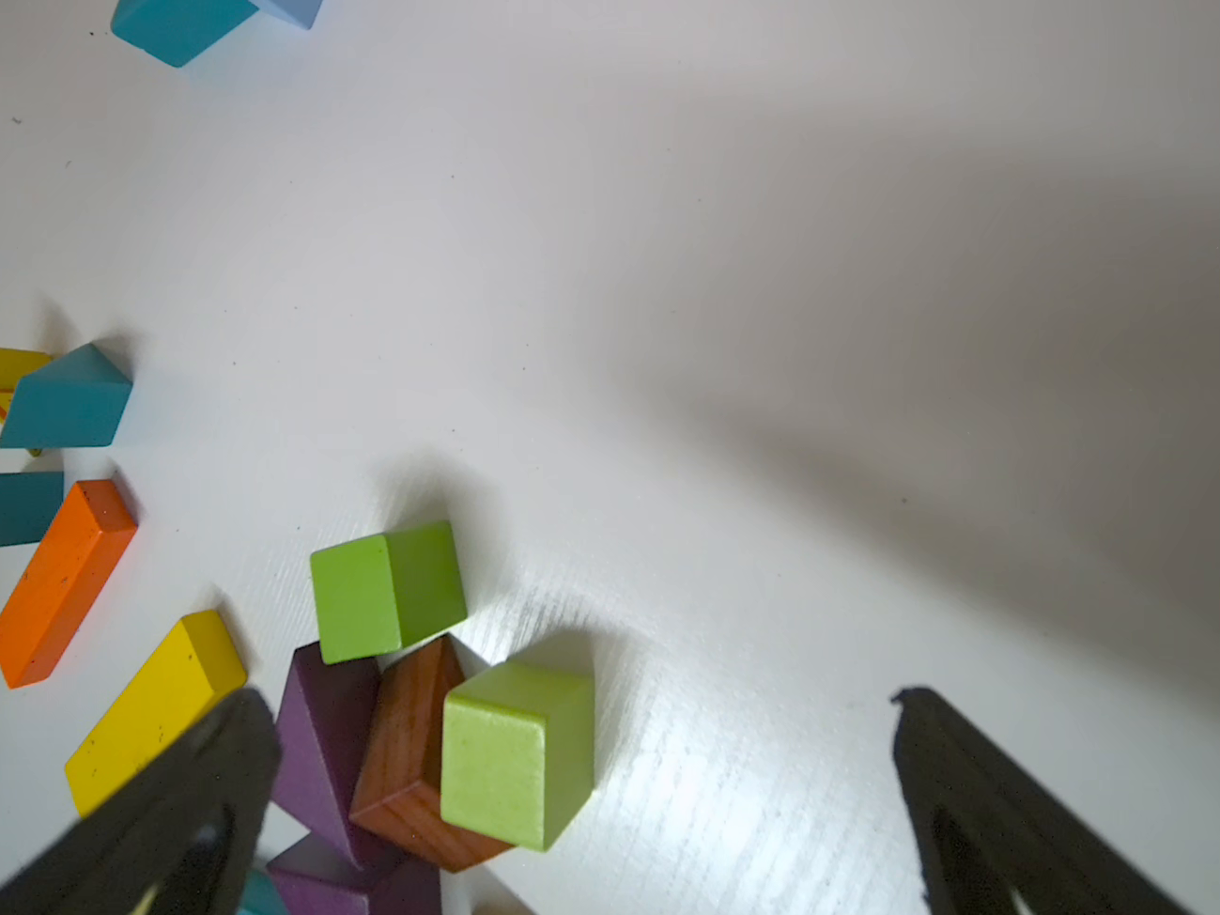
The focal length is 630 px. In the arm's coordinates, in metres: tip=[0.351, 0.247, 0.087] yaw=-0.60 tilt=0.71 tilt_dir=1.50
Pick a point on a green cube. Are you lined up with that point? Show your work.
Green cube: pixel (385, 579)
Spot straight below the gripper: (686, 618)
Offset right in the picture ≈ -0.075 m
Offset up in the picture ≈ 0.009 m
Picture right, in the arm's axes = (cos(yaw), sin(yaw)) = (cos(-0.60), sin(-0.60)) = (0.825, -0.565)
Picture up, in the arm's axes = (-sin(yaw), cos(yaw)) = (0.565, 0.825)
Move = offset right × picture right + offset up × picture up = -0.075 × (0.825, -0.565) + 0.009 × (0.565, 0.825) = (-0.057, 0.050) m
Target = tip + move = (0.351, 0.247) + (-0.057, 0.050) = (0.294, 0.297) m
Length of the move = √((-0.057)² + 0.050²) = 0.076 m
Lined up (within 0.02 m)? 0.076 ≥ 0.02, so no
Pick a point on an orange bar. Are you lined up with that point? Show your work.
Orange bar: pixel (91, 532)
Spot straight below the gripper: (686, 618)
Offset right in the picture ≈ -0.235 m
Offset up in the picture ≈ 0.012 m
Picture right, in the arm's axes = (cos(yaw), sin(yaw)) = (cos(-0.60), sin(-0.60)) = (0.825, -0.565)
Picture up, in the arm's axes = (-sin(yaw), cos(yaw)) = (0.565, 0.825)
Move = offset right × picture right + offset up × picture up = -0.235 × (0.825, -0.565) + 0.012 × (0.565, 0.825) = (-0.187, 0.143) m
Target = tip + move = (0.351, 0.247) + (-0.187, 0.143) = (0.164, 0.390) m
Length of the move = √((-0.187)² + 0.143²) = 0.235 m
Lined up (within 0.02 m)? 0.235 ≥ 0.02, so no
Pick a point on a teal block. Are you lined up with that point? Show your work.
Teal block: pixel (178, 7)
Spot straight below the gripper: (686, 618)
Offset right in the picture ≈ -0.191 m
Offset up in the picture ≈ 0.201 m
Picture right, in the arm's axes = (cos(yaw), sin(yaw)) = (cos(-0.60), sin(-0.60)) = (0.825, -0.565)
Picture up, in the arm's axes = (-sin(yaw), cos(yaw)) = (0.565, 0.825)
Move = offset right × picture right + offset up × picture up = -0.191 × (0.825, -0.565) + 0.201 × (0.565, 0.825) = (-0.044, 0.274) m
Target = tip + move = (0.351, 0.247) + (-0.044, 0.274) = (0.307, 0.521) m
Length of the move = √((-0.044)² + 0.274²) = 0.278 m
Lined up (within 0.02 m)? 0.278 ≥ 0.02, so no
